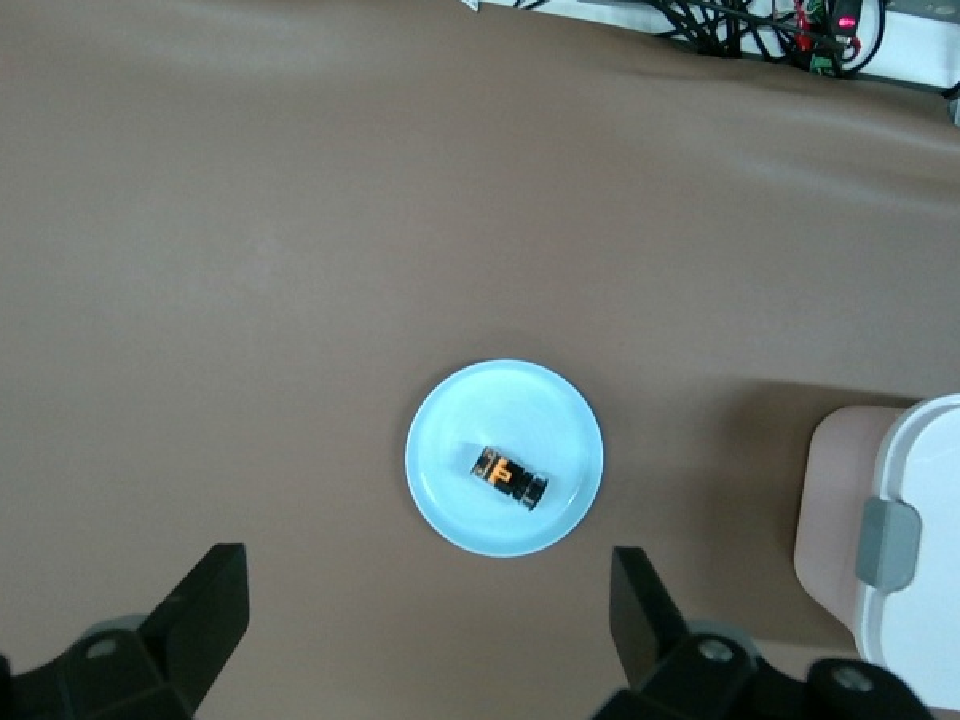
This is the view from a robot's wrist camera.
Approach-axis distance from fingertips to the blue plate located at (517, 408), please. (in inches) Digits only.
16.8
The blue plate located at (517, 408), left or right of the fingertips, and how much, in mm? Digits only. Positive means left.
-57
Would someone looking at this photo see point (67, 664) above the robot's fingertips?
no
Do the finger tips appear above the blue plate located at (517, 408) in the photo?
no
